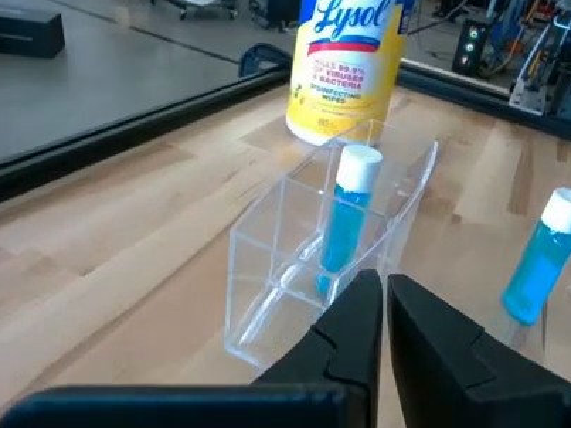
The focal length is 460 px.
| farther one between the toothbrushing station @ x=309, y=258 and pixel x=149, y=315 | The toothbrushing station @ x=309, y=258. |
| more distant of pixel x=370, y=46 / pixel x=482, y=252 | Pixel x=370, y=46. |
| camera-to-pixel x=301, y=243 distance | 33.2 cm. |
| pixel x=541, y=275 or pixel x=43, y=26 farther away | Pixel x=43, y=26. |
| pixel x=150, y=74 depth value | 296.6 cm. |
